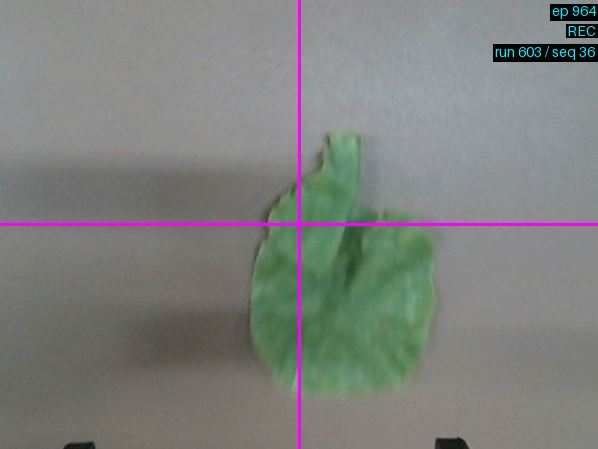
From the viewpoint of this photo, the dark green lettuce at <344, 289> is 30 cm away.
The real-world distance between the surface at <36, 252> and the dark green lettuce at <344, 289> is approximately 17 cm.
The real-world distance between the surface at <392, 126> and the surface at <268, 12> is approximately 8 cm.
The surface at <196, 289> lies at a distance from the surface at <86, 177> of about 8 cm.
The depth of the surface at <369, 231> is 30 cm.
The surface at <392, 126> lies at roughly 29 cm from the camera.
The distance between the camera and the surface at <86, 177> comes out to 30 cm.
